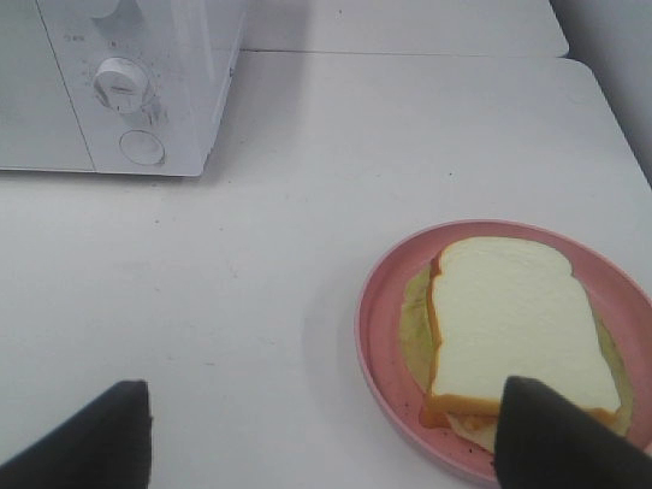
> After a 46 centimeters push forward along its pointing axis, is the end effector still shy of the pink plate @ 639,330?
No.
> teleop check: sideways distance from claw to the pink plate @ 639,330? A rough figure will do.
22 centimeters right.
